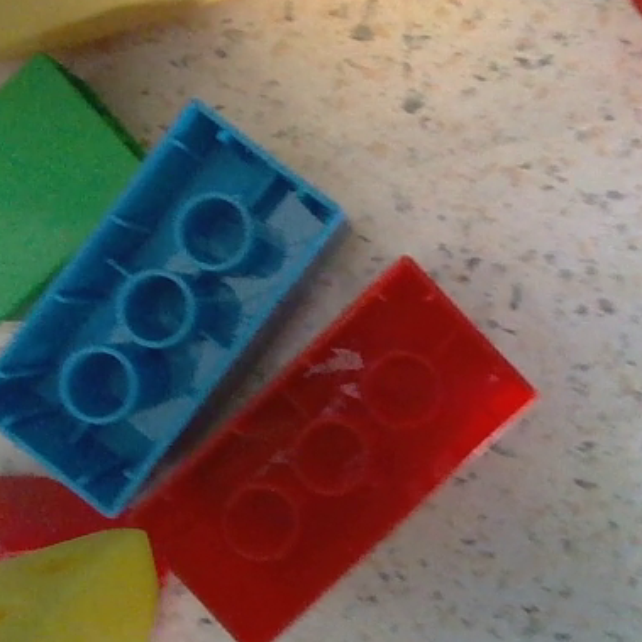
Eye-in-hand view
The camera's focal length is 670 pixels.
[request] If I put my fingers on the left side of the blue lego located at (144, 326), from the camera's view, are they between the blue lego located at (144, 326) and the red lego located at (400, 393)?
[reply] no
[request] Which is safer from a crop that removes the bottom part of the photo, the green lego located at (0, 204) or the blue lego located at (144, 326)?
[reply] the green lego
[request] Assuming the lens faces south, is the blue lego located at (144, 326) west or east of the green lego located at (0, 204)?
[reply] west
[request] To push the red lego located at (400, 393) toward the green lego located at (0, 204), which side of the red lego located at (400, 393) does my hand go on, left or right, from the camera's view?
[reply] right
